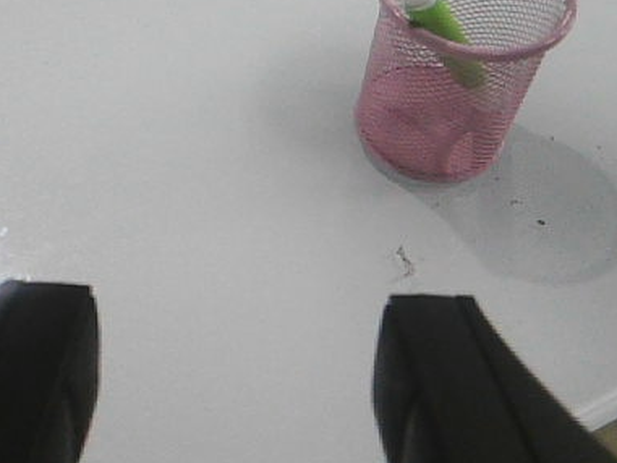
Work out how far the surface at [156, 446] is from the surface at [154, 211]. roughly 11.5 cm
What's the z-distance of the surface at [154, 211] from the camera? roughly 39.3 cm
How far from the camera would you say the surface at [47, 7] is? roughly 46.1 cm
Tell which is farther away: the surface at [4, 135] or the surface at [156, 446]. the surface at [4, 135]
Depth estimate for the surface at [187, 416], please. roughly 34.2 cm
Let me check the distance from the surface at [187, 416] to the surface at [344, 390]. roughly 6.9 cm
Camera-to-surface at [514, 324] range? roughly 38.2 cm
